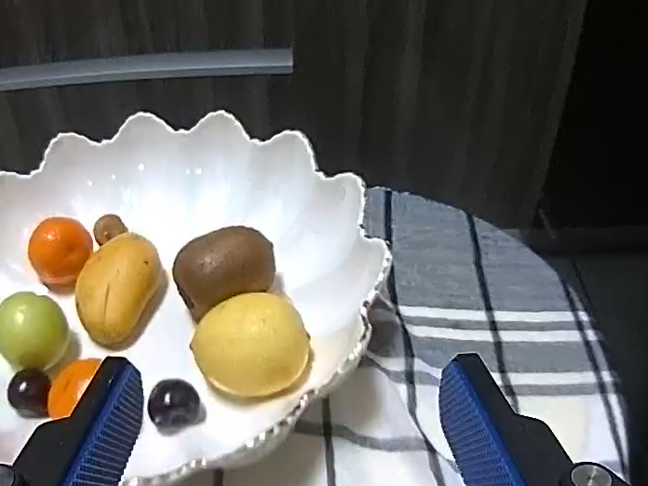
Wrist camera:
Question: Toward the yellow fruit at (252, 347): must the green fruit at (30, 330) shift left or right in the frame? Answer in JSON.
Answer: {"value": "right"}

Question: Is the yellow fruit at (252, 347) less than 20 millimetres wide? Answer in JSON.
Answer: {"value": false}

